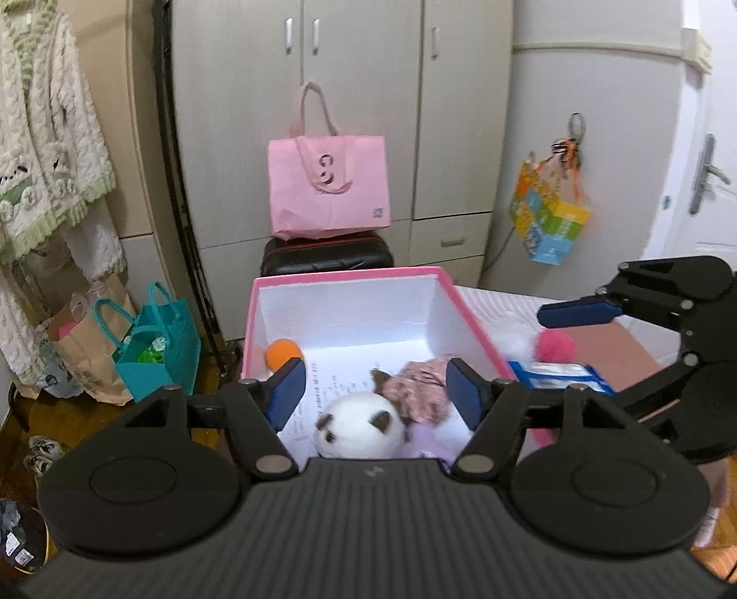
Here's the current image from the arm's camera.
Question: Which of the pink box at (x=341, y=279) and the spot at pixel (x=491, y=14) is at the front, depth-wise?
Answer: pink box at (x=341, y=279)

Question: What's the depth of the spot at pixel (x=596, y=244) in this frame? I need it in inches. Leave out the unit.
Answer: 30.6

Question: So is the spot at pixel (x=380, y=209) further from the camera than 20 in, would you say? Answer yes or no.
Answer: Yes

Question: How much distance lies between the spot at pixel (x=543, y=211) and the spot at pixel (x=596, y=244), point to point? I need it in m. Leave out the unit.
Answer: 0.175

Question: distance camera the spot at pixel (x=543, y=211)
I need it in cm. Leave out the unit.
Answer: 83.0

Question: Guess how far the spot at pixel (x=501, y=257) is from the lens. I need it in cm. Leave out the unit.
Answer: 128.2

